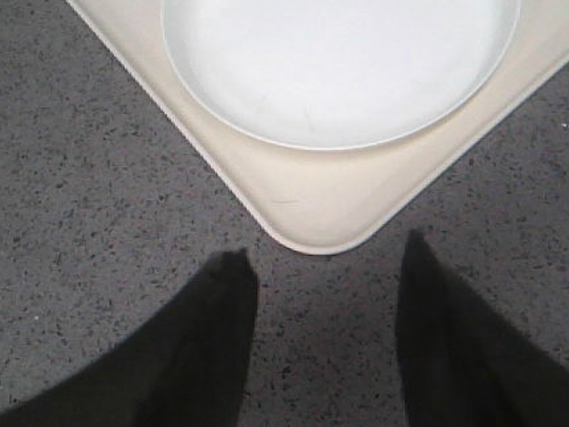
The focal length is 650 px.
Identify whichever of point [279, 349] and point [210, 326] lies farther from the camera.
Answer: Point [279, 349]
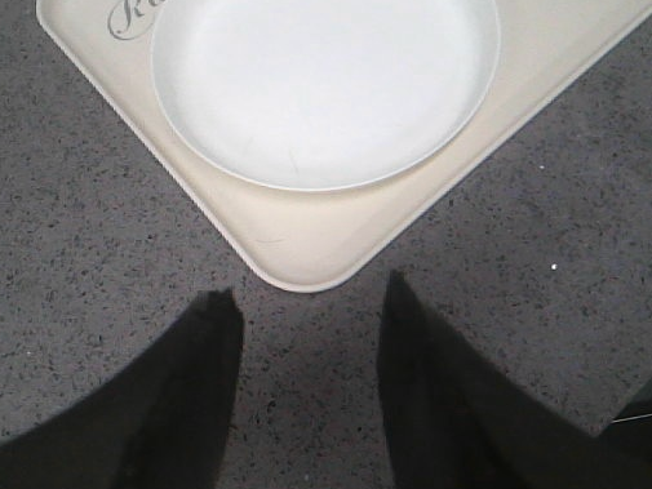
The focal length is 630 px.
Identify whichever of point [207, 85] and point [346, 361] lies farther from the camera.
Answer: Point [207, 85]
